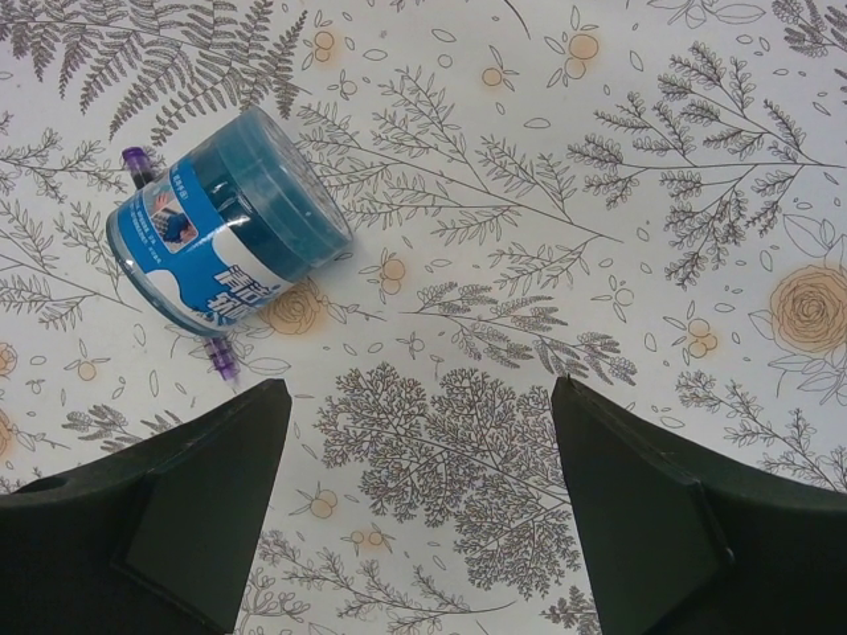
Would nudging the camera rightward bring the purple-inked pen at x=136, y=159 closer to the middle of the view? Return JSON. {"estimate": "no"}
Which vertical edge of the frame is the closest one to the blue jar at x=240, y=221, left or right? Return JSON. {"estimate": "left"}
